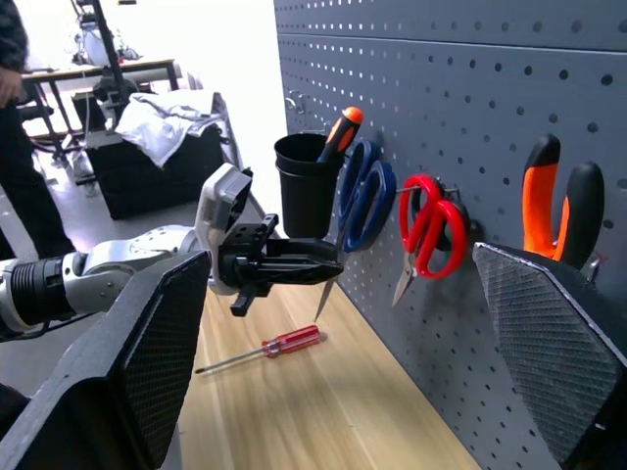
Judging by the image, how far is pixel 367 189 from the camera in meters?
0.38

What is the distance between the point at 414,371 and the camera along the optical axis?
471 millimetres

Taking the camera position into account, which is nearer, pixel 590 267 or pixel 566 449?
pixel 566 449

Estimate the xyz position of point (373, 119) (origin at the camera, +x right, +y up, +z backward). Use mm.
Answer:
(71, 120, -407)

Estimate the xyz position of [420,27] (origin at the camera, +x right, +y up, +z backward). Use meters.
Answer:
(0.091, 0.164, -0.306)

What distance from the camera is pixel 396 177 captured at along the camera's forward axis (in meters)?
0.39

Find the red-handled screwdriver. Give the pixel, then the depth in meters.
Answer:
(269, 349), 0.538 meters

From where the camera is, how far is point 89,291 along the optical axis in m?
0.37

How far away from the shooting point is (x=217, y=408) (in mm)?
468

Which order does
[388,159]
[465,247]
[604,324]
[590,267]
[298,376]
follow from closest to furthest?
1. [604,324]
2. [590,267]
3. [465,247]
4. [388,159]
5. [298,376]

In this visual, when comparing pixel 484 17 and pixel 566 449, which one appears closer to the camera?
pixel 566 449

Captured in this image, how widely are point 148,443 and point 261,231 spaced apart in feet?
1.02

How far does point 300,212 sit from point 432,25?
25.6cm

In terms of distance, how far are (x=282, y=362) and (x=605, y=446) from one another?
1.600 ft

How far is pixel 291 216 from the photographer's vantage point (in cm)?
49.7

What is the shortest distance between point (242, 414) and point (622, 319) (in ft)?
1.51

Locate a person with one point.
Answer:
(18, 148)

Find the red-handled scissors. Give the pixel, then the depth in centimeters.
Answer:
[427,227], 32.9 centimeters

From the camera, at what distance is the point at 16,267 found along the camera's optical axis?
36.5 cm

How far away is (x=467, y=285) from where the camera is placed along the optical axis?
331 millimetres
